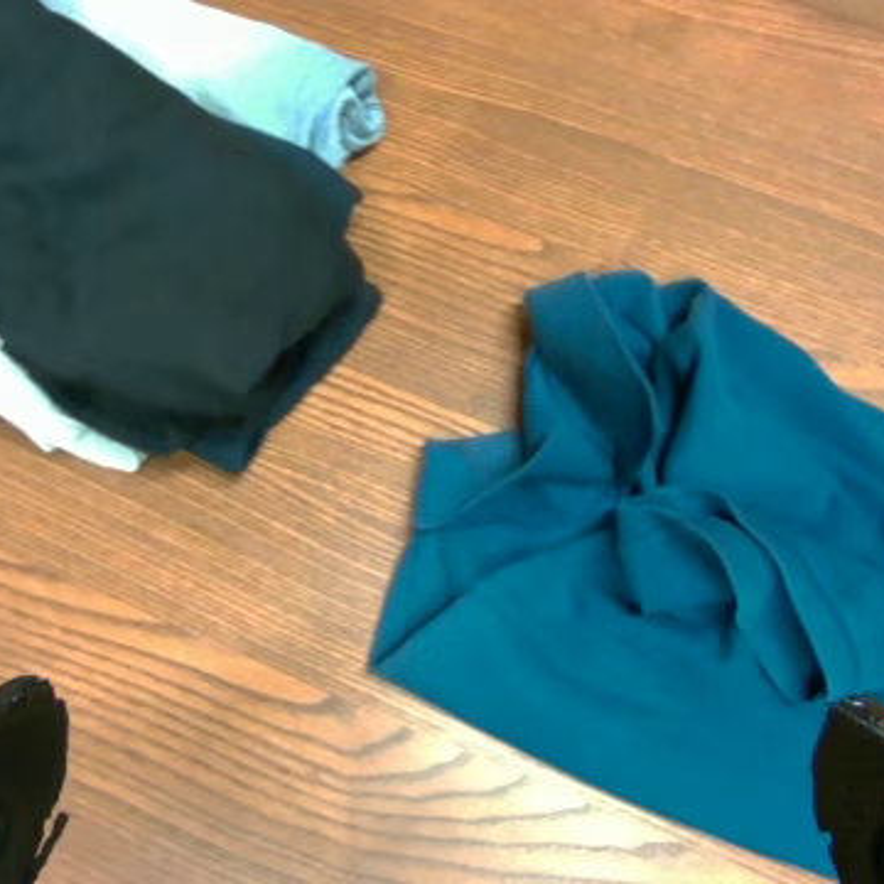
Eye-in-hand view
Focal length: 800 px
Prompt: What's the planar correction from the current tool axis to the near-black soft cloth seen at (104, 222)? Measure in meters. Answer in JSON. Use signs: + is left and up.
Response: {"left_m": 0.16, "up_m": 0.00}

Prompt: 0.6 m forward along the gripper axis — would that still leave it short of the near-black soft cloth seen at (104, 222)? Answer in JSON.
Response: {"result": false}

